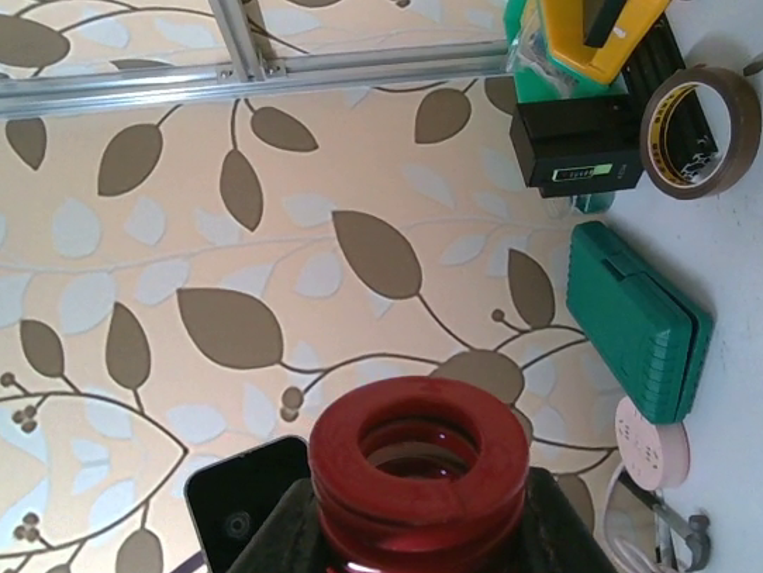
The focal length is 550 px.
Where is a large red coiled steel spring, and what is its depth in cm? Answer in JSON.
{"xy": [418, 459], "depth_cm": 9.0}
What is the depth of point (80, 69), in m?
0.681
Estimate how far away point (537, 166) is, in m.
0.524
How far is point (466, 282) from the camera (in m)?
0.707
